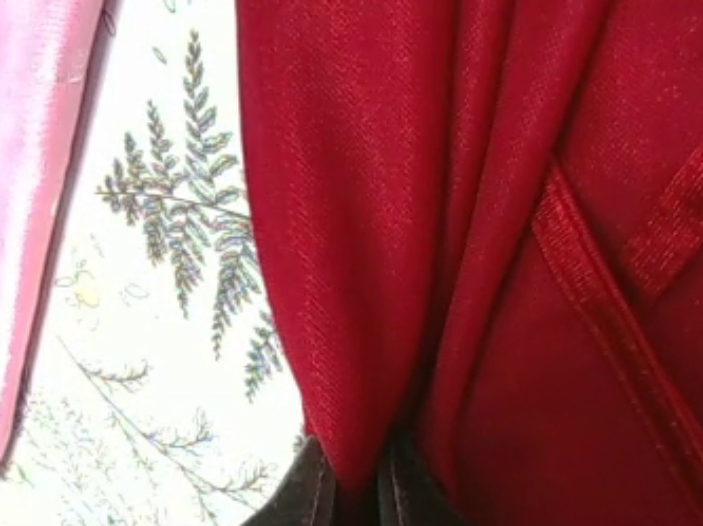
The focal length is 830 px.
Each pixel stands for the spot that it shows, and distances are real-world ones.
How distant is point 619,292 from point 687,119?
0.079 ft

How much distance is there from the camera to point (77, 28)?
181 millimetres

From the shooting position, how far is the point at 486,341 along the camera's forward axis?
0.416ft

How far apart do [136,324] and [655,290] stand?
133 millimetres

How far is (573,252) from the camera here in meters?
0.117

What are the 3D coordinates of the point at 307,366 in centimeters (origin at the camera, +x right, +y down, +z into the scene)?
(-0.7, 1.6, 12.8)

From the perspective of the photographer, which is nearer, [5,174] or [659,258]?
[659,258]

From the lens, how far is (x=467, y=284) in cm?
12.3

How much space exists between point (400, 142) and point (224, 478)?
106mm

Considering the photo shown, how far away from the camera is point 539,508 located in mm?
128

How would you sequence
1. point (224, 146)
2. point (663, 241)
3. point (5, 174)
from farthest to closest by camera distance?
1. point (5, 174)
2. point (224, 146)
3. point (663, 241)

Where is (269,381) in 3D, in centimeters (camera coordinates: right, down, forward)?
(-1.7, 2.5, 17.5)

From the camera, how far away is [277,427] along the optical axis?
0.578ft

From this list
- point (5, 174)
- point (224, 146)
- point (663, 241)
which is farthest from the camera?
point (5, 174)

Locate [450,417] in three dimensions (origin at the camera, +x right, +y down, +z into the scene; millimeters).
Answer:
(16, 24, 129)

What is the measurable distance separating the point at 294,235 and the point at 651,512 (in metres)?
0.067

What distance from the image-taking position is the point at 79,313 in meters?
0.222

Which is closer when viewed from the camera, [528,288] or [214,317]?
[528,288]

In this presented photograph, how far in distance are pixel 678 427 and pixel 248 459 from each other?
0.338 ft

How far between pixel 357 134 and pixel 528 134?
25 millimetres

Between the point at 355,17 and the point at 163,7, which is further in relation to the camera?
the point at 163,7

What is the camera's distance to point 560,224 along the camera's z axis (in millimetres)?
117

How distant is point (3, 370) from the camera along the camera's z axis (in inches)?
9.58
